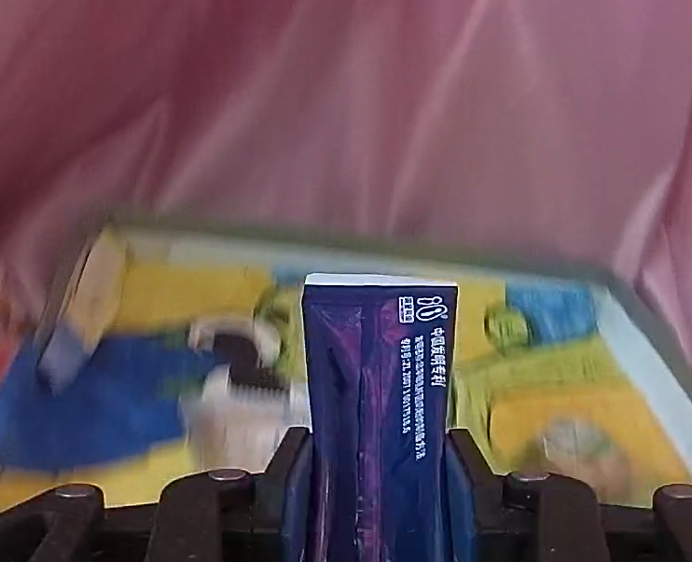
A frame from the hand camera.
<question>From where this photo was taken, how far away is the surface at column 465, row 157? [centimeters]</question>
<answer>~41.1 cm</answer>
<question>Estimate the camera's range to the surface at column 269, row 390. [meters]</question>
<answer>~0.332 m</answer>
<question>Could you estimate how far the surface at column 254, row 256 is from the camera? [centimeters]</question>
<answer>~40.4 cm</answer>
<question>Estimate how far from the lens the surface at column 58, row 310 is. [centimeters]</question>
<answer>~31.4 cm</answer>
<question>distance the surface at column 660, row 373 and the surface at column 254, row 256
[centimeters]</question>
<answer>~25.1 cm</answer>
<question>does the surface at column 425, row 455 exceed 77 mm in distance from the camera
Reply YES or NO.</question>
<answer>YES</answer>
